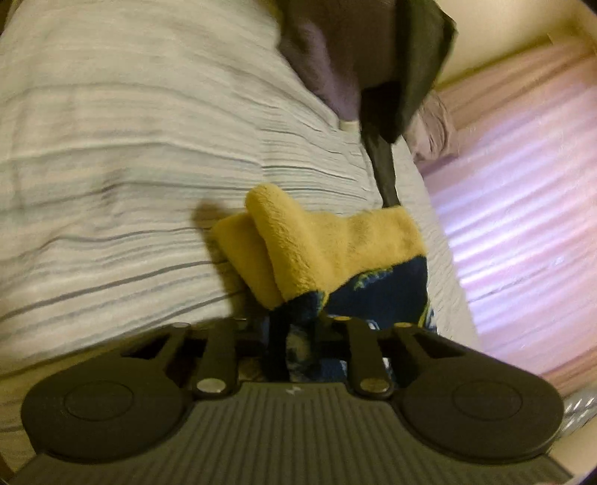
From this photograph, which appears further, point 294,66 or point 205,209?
point 294,66

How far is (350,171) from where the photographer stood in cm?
36.4

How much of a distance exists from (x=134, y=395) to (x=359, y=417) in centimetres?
5.2

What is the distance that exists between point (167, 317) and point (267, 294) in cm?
4.9

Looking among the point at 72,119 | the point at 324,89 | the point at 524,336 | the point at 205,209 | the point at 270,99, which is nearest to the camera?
the point at 72,119

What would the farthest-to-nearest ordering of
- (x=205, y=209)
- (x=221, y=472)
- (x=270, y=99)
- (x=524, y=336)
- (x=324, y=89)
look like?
(x=524, y=336) > (x=324, y=89) > (x=270, y=99) > (x=205, y=209) > (x=221, y=472)

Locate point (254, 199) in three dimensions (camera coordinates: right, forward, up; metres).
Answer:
(-0.018, 0.132, 0.020)

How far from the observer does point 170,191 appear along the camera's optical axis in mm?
129

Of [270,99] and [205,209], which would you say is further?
[270,99]

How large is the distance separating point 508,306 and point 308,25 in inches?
80.17

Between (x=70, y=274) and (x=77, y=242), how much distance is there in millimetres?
13

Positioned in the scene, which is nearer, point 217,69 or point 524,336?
point 217,69

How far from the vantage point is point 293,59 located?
256mm

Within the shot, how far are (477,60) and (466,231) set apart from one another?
1234 millimetres

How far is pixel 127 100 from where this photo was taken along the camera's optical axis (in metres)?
0.114

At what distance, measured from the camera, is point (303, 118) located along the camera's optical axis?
278mm

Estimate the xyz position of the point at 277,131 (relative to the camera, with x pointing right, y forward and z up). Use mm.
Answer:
(-13, 235, 98)

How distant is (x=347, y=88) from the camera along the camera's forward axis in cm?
33.8

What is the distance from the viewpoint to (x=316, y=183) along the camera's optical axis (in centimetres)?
26.8

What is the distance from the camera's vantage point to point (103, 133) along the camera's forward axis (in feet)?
0.333

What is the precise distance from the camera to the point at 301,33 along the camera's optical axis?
0.778ft

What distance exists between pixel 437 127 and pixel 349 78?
1.593m

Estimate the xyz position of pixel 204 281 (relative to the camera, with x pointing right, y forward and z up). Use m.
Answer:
(-0.042, 0.128, -0.019)
